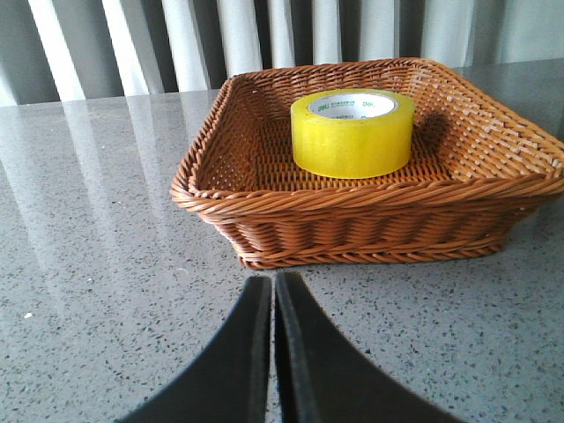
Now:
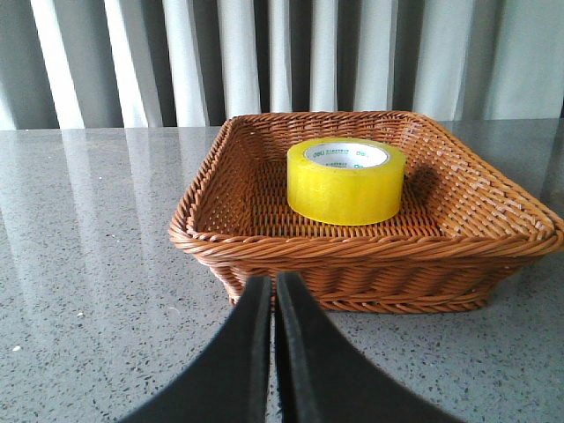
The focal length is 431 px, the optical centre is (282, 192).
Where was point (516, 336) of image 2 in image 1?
[533, 278]
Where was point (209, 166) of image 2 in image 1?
[210, 126]
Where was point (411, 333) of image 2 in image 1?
[423, 281]
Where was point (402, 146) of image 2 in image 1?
[410, 95]
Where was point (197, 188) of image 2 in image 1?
[199, 147]
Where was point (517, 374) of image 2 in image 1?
[534, 317]
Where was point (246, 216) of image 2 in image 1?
[251, 175]
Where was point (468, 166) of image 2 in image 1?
[480, 108]
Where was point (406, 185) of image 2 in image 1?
[416, 135]
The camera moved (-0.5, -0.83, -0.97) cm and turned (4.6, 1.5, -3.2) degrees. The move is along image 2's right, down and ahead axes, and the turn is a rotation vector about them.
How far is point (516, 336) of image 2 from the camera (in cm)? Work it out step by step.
Match in image 1: (533, 278)
Lens distortion: small
Without the rotation = (533, 278) rotated by (-4.6, -1.5, 3.2) degrees = (517, 327)
Disparity in y = 327 − 336 = -9 px, too small to triangulate
Depth by eye ≈ 27.4 cm
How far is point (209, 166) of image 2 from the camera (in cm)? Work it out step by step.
Match in image 1: (210, 126)
Lens distortion: small
Without the rotation = (210, 126) rotated by (-4.6, -1.5, 3.2) degrees = (202, 157)
Disparity in y = 157 − 166 = -9 px, too small to triangulate
Depth by eye ≈ 37.7 cm
